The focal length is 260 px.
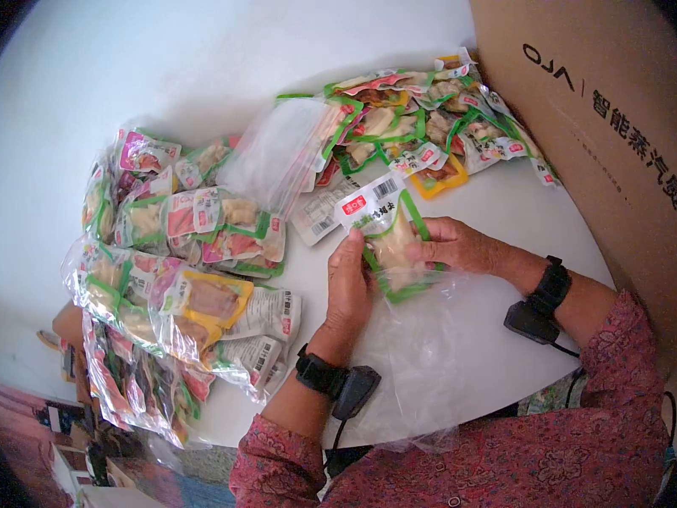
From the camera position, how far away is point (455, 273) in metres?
0.263

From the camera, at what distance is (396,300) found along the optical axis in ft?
1.005

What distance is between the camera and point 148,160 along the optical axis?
396 mm

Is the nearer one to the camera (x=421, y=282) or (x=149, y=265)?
(x=421, y=282)

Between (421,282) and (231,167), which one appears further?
(231,167)

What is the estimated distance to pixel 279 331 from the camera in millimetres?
323

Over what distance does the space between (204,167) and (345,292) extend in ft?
1.219

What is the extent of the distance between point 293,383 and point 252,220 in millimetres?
245

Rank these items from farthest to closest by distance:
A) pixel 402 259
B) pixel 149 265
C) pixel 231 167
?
pixel 231 167 → pixel 149 265 → pixel 402 259

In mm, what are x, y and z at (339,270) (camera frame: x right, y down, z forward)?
(1, 17, 279)

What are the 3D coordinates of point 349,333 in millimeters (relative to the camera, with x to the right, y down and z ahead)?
(12, 89, 281)

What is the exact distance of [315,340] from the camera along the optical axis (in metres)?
0.284

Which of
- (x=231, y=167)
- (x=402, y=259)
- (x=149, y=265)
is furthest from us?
(x=231, y=167)

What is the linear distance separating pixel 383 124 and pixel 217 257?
329mm

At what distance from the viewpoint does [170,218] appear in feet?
1.127

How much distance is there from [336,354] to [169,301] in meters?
0.243

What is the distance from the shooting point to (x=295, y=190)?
0.395m

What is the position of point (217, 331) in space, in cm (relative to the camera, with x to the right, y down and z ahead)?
(-15.4, 9.8, 29.5)

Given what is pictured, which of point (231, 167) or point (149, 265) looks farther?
point (231, 167)

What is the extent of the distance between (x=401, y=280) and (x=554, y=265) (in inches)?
7.37

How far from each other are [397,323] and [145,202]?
468 mm

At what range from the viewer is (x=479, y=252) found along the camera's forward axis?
0.248m

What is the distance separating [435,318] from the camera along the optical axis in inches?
11.39
